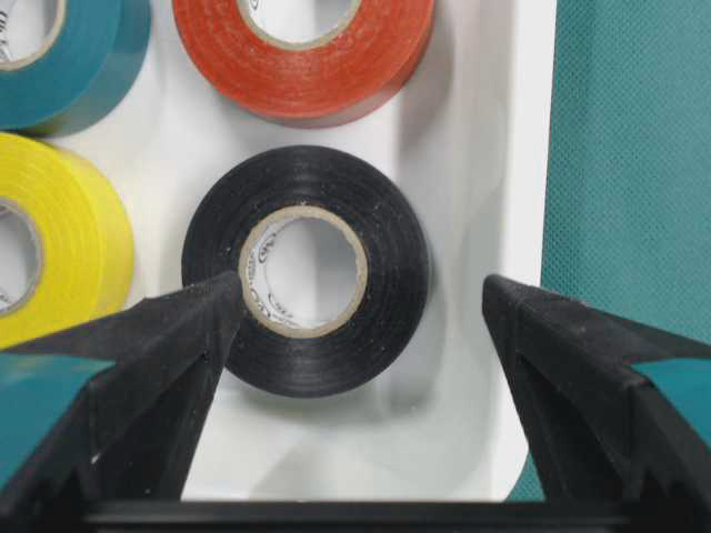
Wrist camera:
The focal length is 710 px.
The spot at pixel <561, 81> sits 20 cm from the camera.
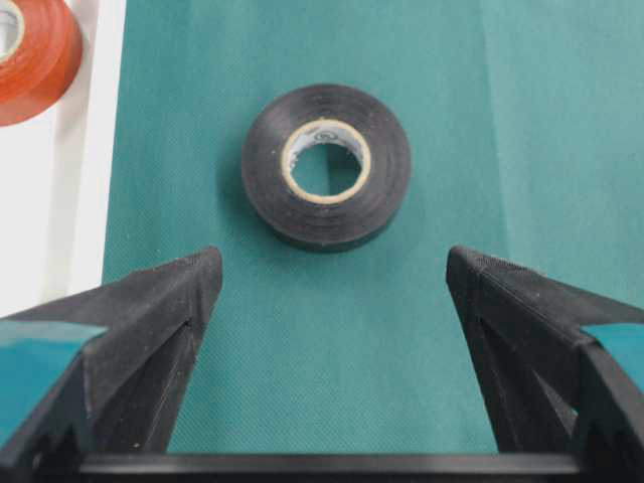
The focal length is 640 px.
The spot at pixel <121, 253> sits 27 cm from the camera.
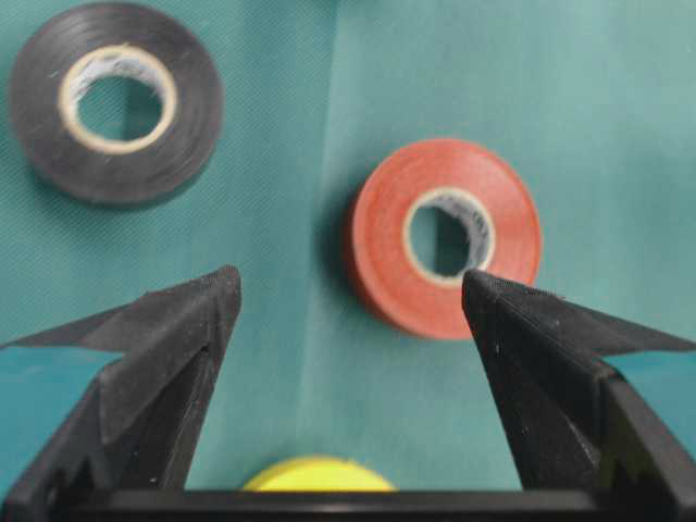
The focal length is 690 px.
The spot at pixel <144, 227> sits 25 cm from the camera.
